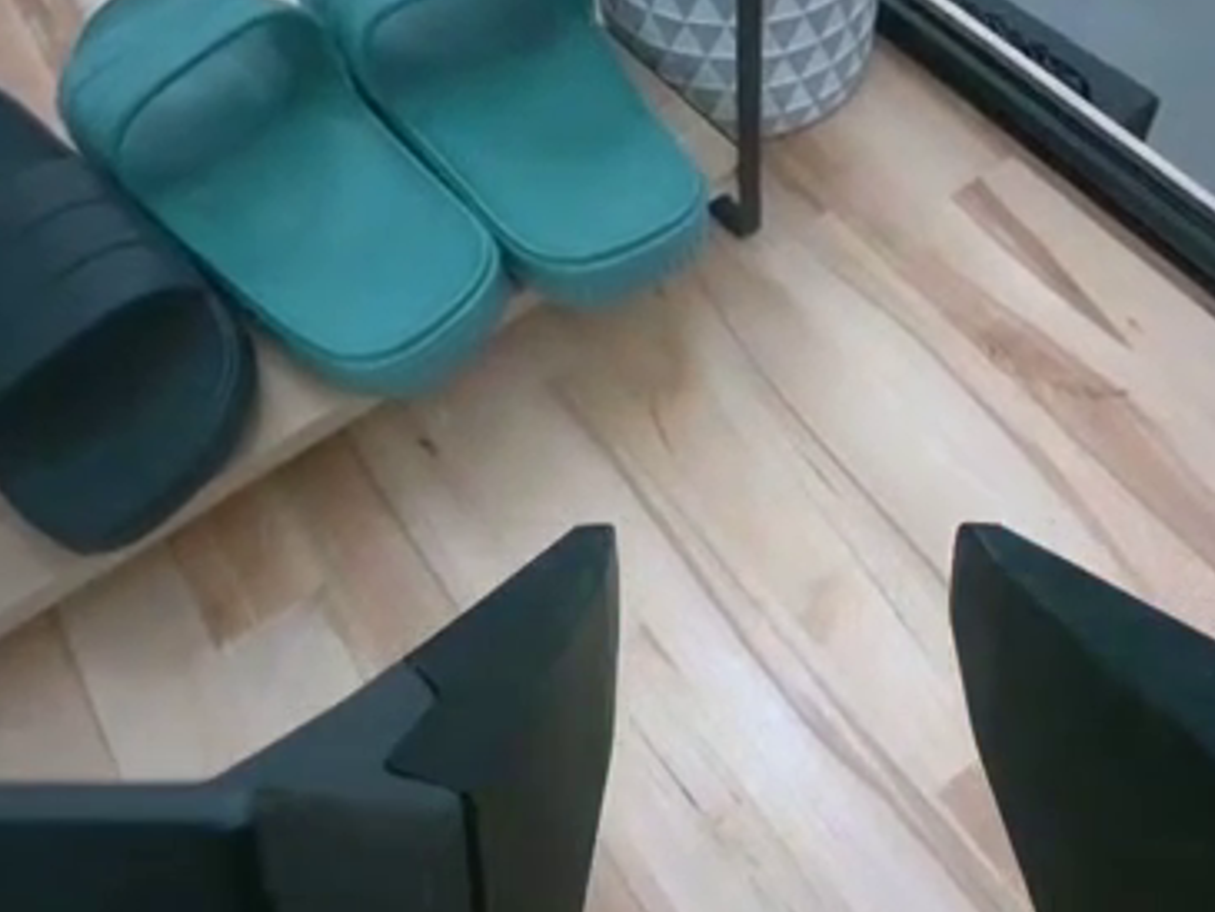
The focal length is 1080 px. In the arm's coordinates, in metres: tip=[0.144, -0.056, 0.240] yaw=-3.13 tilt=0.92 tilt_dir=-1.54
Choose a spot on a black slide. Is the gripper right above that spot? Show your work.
Black slide: at (34, 304)
Where the gripper would land: (743, 892)
Error right in the picture ~ -0.229 m
Error up in the picture ~ 0.164 m
Picture right, in the arm's axes = (cos(yaw), sin(yaw)) = (cos(-3.13), sin(-3.13)) = (-1.000, -0.012)
Picture up, in the arm's axes = (-sin(yaw), cos(yaw)) = (0.012, -1.000)
Move = error right * picture right + error up * picture up = -0.229 * (-1.000, -0.012) + 0.164 * (0.012, -1.000) = (0.231, -0.161) m
Goal = tip + move = (0.144, -0.056) + (0.231, -0.161) = (0.375, -0.217) m
Length of the move = sqrt(0.231**2 + (-0.161)**2) = 0.282 m
Lined up (within 0.02 m)? 0.282 >= 0.02, so no
